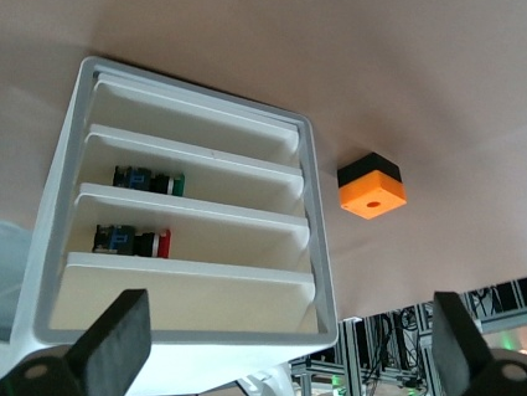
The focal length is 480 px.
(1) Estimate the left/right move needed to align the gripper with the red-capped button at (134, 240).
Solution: 19 cm left
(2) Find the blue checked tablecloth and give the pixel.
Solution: I don't see any blue checked tablecloth in this image.
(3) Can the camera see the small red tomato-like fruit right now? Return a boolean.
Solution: false
